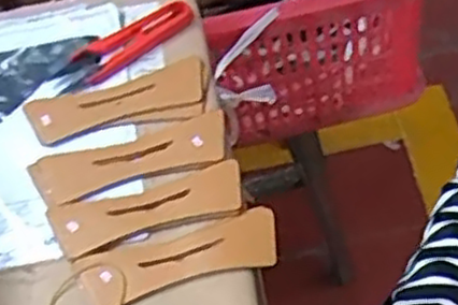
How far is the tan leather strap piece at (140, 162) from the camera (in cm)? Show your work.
Endpoints: (36, 186), (225, 134)
Physical size ≈ 13.7 cm
Size in the image = sqrt((225 - 36)^2 + (186 - 134)^2) = 196 px
Focal length ≈ 760 px
Distance from the camera = focal length * physical size / size in the image = 760 * 13.7 / 196 = 53.1 cm
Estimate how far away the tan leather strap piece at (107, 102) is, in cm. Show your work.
Endpoints: (31, 127), (207, 78)
Physical size ≈ 13.3 cm
Size in the image = sqrt((207 - 31)^2 + (127 - 78)^2) = 183 px
Distance from the camera = focal length * physical size / size in the image = 760 * 13.3 / 183 = 55.2 cm
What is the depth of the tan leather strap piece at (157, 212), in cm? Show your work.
Endpoints: (55, 236), (240, 185)
Physical size ≈ 13.0 cm
Size in the image = sqrt((240 - 55)^2 + (236 - 185)^2) = 192 px
Distance from the camera = focal length * physical size / size in the image = 760 * 13.0 / 192 = 51.5 cm
